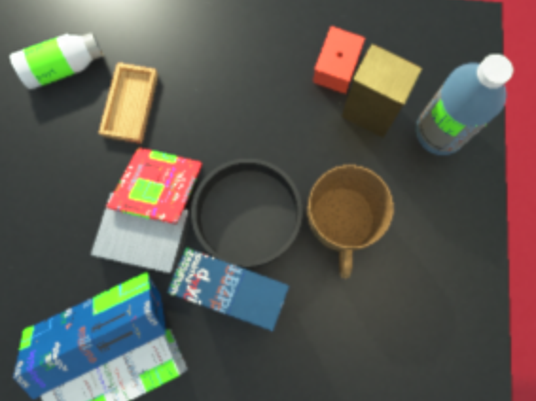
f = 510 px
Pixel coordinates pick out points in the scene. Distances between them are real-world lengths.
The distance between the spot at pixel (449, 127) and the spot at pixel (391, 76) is 3.6 in.
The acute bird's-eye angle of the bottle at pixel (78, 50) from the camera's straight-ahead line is 70°.
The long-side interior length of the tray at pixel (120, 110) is 3.4 in.
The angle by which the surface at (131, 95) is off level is 0°.
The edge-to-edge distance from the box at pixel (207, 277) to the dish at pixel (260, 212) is 0.3 in.
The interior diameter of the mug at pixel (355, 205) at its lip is 3.6 in.
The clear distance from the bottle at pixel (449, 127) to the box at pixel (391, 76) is 1.2 in.
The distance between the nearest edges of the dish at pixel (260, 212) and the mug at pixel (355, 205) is 0.3 in.
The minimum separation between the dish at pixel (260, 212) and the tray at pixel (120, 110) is 4.0 in.
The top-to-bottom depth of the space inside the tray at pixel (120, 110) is 0.4 in.
